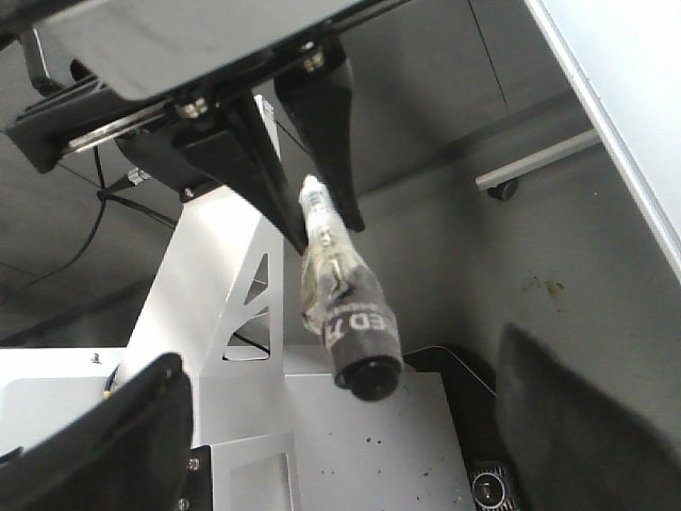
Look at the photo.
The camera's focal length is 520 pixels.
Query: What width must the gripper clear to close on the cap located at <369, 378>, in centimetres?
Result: 1.4 centimetres
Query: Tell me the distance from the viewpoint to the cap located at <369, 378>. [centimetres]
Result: 12.7 centimetres
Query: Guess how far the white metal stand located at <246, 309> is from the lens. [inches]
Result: 20.6 inches
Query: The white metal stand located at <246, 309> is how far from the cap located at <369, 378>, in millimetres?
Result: 410 millimetres
